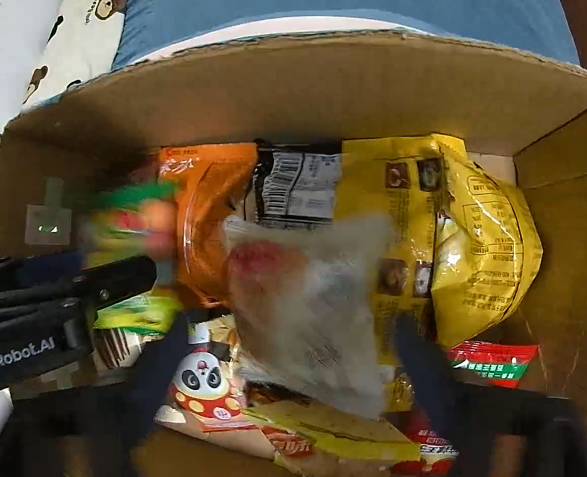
Operator: Out of the surface at <501, 133> and the surface at <54, 168>, which one is the farther away?
Robot: surface at <54, 168>
Operator: Estimate the true distance between the surface at <54, 168> and the surface at <188, 409>. In meters, please. Number only.
Robot: 0.202
Operator: Give the 3D distance separating the surface at <501, 133> and the surface at <303, 214>. In meters, please. Number only.
Robot: 0.114
Operator: Depth of the surface at <188, 409> from the viewer, in meters? Number only.
Robot: 0.174
Operator: How far apart, point to point, are the surface at <76, 22> and the surface at <324, 172>, in meters? Number only.
Robot: 1.114
Operator: For the surface at <417, 195> and the surface at <76, 22>, which is farther from the camera?
Robot: surface at <76, 22>
Operator: Give me the depth of the surface at <303, 214>. In meters, please. Number only.
Robot: 0.160
